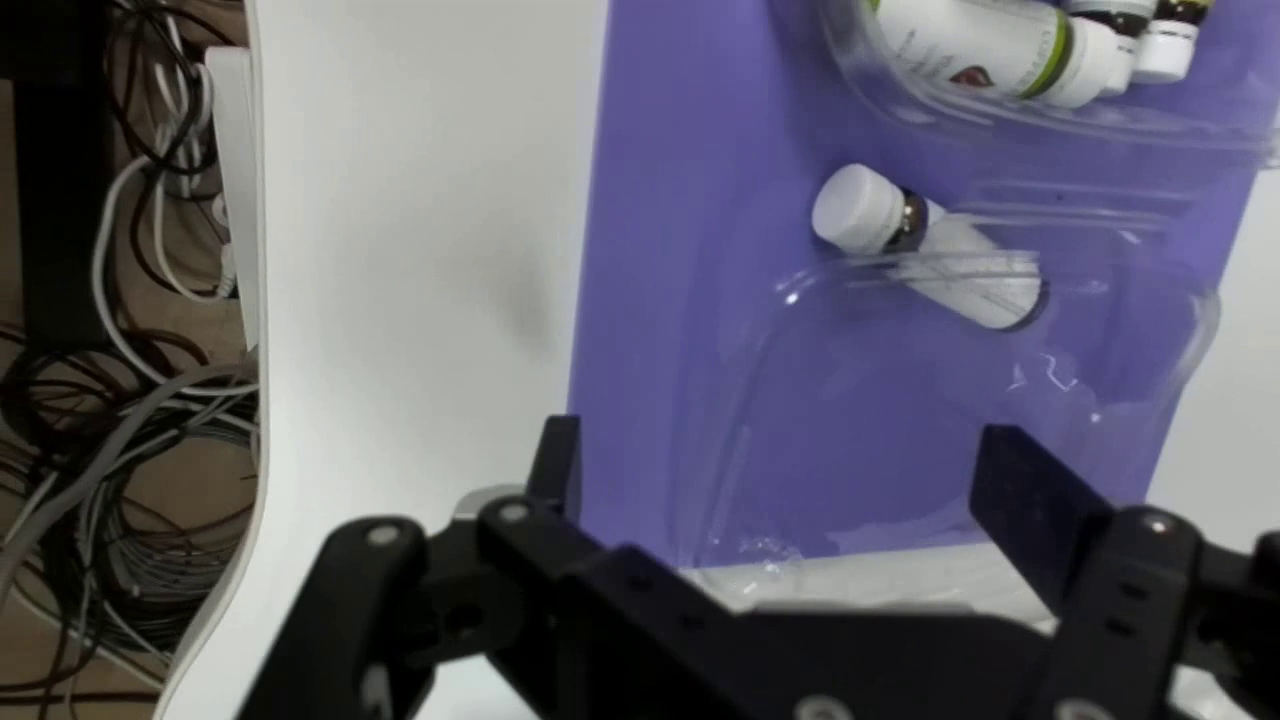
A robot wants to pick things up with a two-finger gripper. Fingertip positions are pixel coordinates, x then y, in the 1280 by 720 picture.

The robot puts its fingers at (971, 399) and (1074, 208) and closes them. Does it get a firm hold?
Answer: No

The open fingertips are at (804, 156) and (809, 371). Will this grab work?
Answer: No

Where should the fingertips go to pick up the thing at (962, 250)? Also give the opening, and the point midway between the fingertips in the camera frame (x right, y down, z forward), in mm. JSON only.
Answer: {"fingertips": [[885, 318], [953, 181]], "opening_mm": 46, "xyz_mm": [85, -35, 227]}

